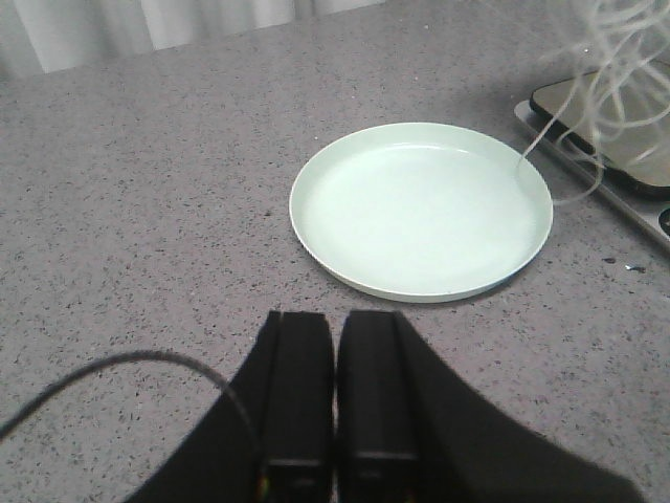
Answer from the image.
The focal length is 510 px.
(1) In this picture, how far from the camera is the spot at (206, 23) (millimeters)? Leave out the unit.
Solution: 644
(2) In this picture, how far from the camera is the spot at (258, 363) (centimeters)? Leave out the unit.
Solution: 9.5
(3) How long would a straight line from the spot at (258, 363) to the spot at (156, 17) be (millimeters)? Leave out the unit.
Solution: 619
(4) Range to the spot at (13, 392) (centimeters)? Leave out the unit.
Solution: 30.1
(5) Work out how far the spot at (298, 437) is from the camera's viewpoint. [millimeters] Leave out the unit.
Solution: 78
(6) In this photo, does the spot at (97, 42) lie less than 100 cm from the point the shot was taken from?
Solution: yes
